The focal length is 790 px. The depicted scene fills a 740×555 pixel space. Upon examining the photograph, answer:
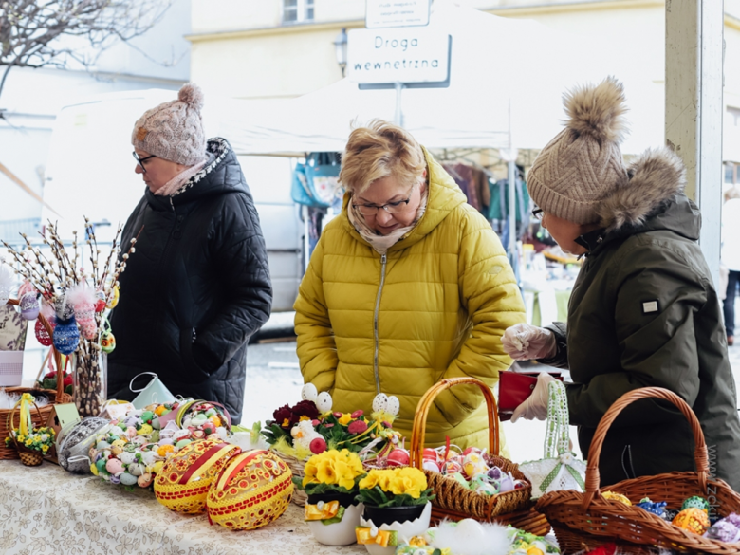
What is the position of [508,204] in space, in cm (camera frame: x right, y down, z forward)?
(140, -74, 794)

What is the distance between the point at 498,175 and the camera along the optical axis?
9344 millimetres

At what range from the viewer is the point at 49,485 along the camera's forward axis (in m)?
1.78

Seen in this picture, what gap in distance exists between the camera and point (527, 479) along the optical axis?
1400mm

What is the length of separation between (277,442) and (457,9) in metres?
5.39

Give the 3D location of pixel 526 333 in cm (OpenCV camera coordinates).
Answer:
(34, 12, 169)

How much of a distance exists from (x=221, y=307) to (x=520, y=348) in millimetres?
1087

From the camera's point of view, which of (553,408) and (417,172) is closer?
(553,408)

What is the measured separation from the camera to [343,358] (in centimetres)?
204

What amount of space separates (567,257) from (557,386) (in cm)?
606

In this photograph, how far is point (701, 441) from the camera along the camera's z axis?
1299 millimetres

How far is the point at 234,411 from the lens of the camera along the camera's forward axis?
2.47 m

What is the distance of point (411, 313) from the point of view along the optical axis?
1.93 meters

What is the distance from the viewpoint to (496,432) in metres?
1.54

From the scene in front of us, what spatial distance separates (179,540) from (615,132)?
3.70 ft

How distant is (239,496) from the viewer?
1.43 meters

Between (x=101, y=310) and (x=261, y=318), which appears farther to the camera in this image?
(x=261, y=318)

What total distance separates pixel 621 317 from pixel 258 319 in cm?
127

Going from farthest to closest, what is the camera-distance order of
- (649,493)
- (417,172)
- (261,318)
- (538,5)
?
(538,5)
(261,318)
(417,172)
(649,493)

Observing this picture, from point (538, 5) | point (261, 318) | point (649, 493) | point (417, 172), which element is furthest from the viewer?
point (538, 5)

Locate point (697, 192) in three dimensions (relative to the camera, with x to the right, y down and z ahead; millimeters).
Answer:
(962, -251, 2305)

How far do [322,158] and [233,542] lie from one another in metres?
7.09
